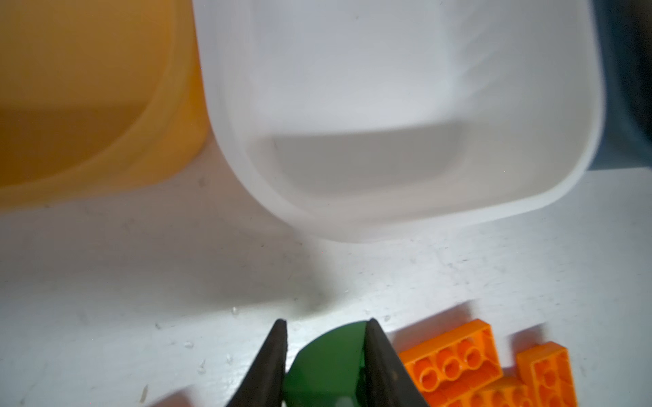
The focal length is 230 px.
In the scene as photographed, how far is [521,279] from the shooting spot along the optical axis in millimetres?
168

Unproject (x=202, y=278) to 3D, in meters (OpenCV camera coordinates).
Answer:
(-0.067, 0.042, 0.126)

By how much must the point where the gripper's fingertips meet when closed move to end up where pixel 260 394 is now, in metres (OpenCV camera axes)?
(-0.016, -0.002, -0.034)

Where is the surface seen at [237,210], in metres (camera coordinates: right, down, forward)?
(-0.050, 0.007, 0.132)

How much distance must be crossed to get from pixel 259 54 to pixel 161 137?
89 millimetres

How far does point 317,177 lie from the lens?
138 mm

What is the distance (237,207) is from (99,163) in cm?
7.2

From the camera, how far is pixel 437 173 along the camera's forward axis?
15.3 cm

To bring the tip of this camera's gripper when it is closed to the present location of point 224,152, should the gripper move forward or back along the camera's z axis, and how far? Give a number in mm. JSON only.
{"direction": "back", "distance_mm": 25}

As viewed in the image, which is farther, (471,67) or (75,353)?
(471,67)

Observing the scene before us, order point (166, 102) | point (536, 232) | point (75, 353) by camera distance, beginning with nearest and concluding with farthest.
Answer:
point (166, 102)
point (75, 353)
point (536, 232)

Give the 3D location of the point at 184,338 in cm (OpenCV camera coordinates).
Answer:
(-7.5, 7.1, 12.3)

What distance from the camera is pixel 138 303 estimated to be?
0.393 ft

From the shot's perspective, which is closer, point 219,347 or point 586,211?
point 219,347

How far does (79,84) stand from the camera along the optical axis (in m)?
0.116

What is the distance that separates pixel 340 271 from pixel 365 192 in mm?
48

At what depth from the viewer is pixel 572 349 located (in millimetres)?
173

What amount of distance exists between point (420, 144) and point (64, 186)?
16.4 centimetres

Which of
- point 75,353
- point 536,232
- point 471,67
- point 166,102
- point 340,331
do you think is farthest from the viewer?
point 536,232

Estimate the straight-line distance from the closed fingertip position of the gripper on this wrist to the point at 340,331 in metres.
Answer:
0.008

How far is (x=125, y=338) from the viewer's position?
118 mm

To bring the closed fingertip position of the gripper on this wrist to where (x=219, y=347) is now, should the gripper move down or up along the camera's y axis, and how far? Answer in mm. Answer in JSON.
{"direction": "down", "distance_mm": 26}

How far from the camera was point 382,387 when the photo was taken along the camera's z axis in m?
0.067

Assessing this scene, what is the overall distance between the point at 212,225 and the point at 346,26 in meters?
0.141

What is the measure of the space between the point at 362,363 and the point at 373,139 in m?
0.112

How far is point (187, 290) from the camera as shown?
0.409 ft

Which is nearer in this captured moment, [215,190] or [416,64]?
[215,190]
